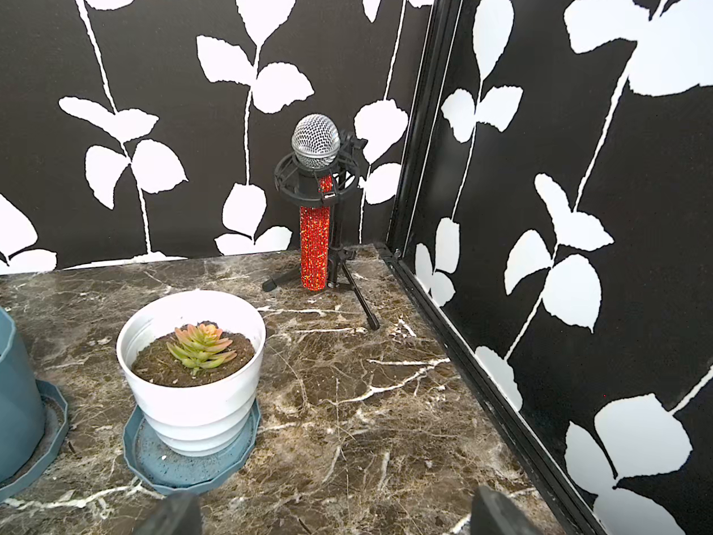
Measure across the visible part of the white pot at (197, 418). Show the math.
Physical span ≈ 14.9 cm
Edges: (170, 295), (234, 438)
Apparent span = sqrt((234 - 170)^2 + (438 - 295)^2) = 157 px
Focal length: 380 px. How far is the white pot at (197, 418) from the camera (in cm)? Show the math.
Distance from the camera = focal length * physical span / apparent span = 380 * 14.9 / 157 = 36.1 cm
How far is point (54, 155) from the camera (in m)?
0.55
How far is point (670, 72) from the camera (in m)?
0.33
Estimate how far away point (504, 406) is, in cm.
53.0
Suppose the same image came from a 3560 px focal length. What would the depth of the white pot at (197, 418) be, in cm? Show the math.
Distance from the camera = focal length * physical span / apparent span = 3560 * 14.9 / 157 = 337.9 cm
